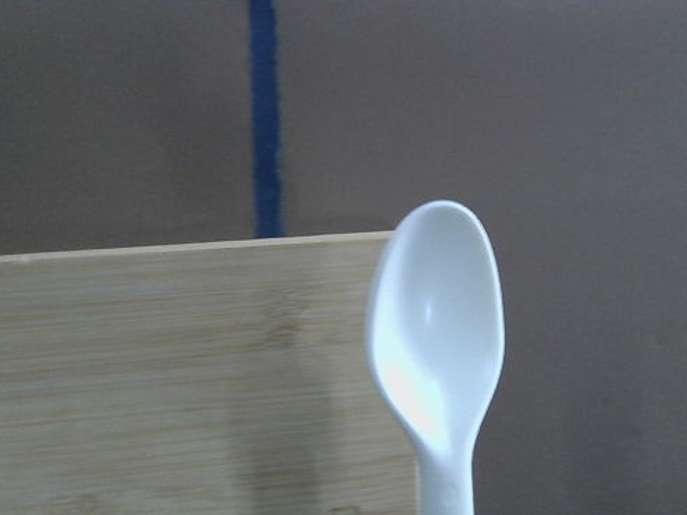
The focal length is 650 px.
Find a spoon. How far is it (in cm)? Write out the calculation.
Pixel: (434, 326)
Opposite edges: (373, 376), (498, 376)
Apparent size = 498 − 373 = 125 px
Physical size ≈ 2.9 cm
Depth = focal length × physical size ÷ apparent size = 650 × 2.9 ÷ 125 = 15.1 cm
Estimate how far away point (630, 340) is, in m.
0.24
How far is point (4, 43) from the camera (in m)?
0.21
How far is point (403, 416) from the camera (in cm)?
14.4
